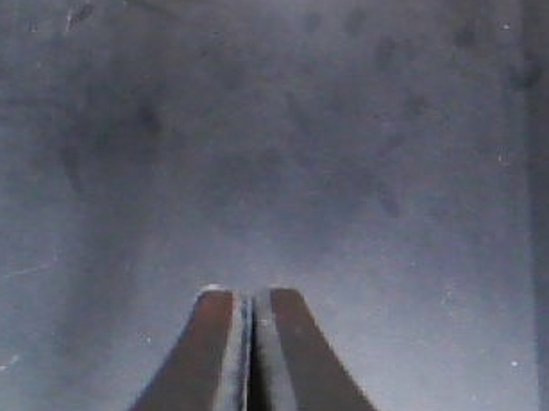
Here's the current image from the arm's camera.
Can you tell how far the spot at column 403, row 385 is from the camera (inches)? 17.2
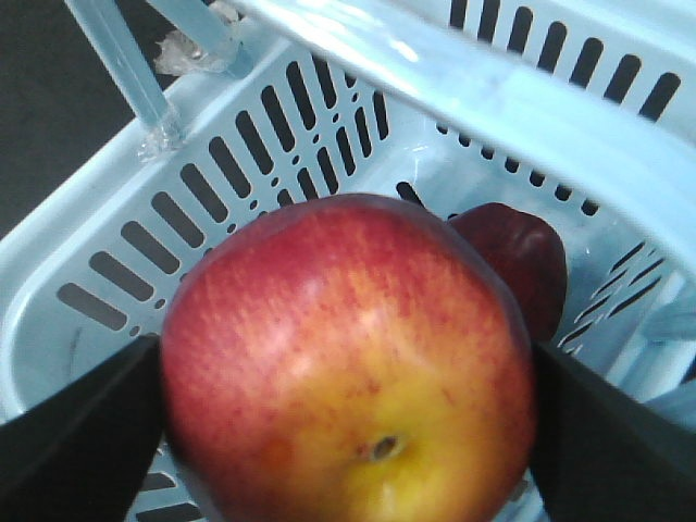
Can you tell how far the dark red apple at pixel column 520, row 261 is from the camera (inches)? 9.6
